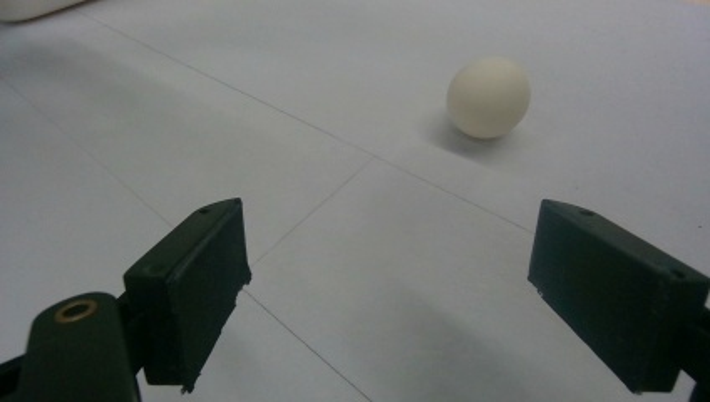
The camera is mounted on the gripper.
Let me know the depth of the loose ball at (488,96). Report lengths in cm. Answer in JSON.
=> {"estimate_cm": 16.7}
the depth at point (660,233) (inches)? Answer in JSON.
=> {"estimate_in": 5.9}
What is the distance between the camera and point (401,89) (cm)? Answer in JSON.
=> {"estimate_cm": 23.0}
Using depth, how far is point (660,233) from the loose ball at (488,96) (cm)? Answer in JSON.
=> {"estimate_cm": 9.1}
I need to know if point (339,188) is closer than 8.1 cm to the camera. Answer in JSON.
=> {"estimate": false}
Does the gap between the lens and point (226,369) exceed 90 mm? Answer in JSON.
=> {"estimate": true}
